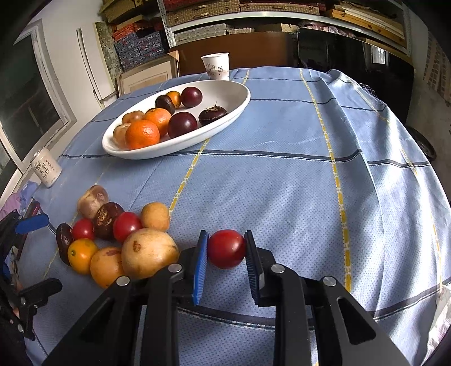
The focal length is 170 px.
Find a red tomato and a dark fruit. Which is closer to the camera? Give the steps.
Red tomato: pixel (226, 247), depth ≈ 10.8 cm
Dark fruit: pixel (182, 122), depth ≈ 19.1 cm
Compare the depths: 10.8 < 19.1
Closer to the camera: red tomato
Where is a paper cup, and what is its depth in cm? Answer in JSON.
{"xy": [215, 62], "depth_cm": 34.5}
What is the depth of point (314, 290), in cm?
6.6
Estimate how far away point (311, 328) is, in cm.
7.4
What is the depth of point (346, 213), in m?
0.124
